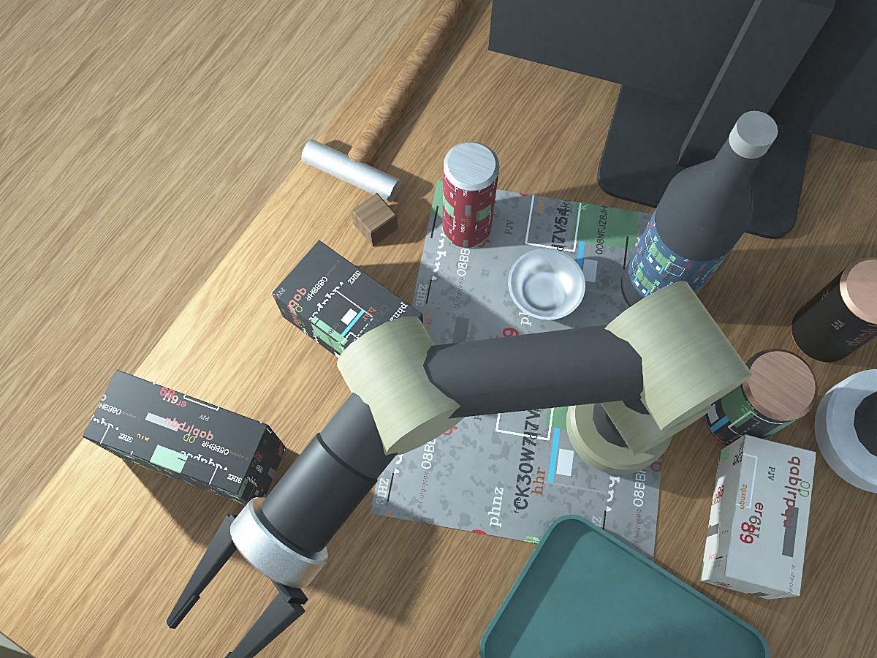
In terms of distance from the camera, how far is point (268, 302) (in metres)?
0.900

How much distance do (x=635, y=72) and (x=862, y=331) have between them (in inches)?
13.16

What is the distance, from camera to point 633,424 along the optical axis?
70.5cm

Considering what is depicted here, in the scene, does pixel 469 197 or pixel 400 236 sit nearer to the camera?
pixel 469 197

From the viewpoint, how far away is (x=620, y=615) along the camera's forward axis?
0.792 meters

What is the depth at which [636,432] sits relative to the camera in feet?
2.311

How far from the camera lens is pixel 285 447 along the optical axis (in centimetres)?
84.3

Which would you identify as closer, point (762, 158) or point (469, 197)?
point (469, 197)

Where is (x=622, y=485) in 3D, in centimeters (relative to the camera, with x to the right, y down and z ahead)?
(18.0, 15.3, 83.6)

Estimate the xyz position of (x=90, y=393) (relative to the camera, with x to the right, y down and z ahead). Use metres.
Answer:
(-0.616, 0.115, 1.514)

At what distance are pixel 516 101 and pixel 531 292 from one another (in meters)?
0.239

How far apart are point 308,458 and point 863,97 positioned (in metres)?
0.609

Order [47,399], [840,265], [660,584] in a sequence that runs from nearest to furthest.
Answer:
[660,584] → [840,265] → [47,399]

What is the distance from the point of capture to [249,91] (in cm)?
172.8

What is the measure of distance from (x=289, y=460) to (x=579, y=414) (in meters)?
0.288

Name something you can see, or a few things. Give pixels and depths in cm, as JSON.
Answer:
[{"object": "box", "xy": [336, 300], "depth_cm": 82.8}]

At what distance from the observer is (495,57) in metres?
1.006

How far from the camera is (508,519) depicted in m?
0.824
